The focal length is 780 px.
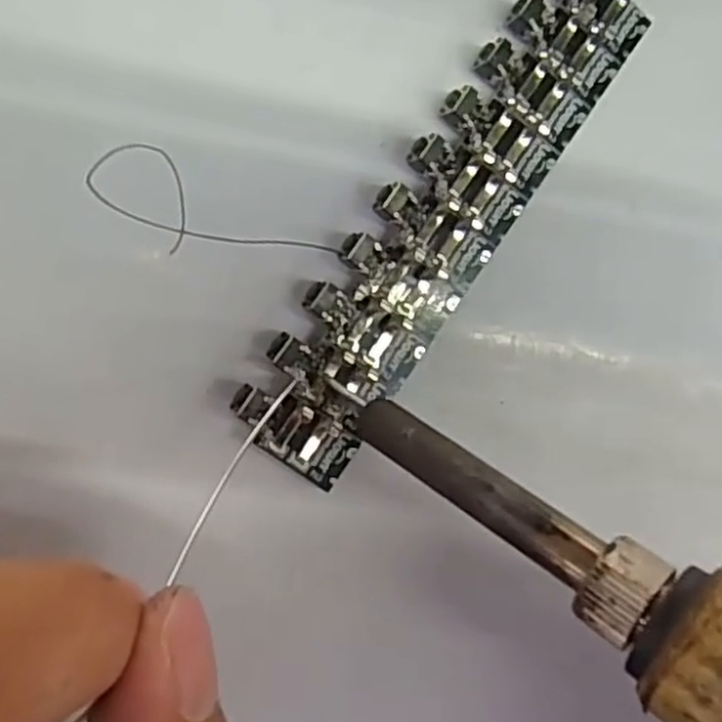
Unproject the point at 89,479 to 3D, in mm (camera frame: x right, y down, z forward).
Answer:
(-48, 21, 138)

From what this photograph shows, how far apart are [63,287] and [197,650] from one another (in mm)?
70

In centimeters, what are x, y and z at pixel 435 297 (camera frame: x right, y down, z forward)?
(1.4, -1.2, 14.5)

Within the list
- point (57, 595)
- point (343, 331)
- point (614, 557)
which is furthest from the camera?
point (343, 331)

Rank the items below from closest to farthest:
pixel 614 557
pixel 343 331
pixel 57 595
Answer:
1. pixel 57 595
2. pixel 614 557
3. pixel 343 331

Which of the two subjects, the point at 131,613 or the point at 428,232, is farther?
the point at 428,232

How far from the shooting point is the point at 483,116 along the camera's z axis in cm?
14.4

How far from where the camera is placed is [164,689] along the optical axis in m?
0.099

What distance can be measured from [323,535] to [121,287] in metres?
0.058

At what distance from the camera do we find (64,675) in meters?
0.081

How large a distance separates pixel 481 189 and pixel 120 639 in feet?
0.320

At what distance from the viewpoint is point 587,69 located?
0.489 ft

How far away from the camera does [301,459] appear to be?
0.141 meters

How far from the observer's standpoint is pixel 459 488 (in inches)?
4.68

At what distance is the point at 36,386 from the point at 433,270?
7.4 cm

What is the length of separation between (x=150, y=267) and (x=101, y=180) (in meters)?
0.017

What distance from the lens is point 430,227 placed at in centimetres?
14.4

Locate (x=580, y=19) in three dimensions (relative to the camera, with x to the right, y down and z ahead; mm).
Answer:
(42, -65, 147)

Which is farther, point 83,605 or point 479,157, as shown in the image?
point 479,157

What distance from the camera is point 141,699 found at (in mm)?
97

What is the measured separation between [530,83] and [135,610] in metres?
0.113

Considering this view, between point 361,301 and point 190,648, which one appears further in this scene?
point 361,301

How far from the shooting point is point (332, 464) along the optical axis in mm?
143
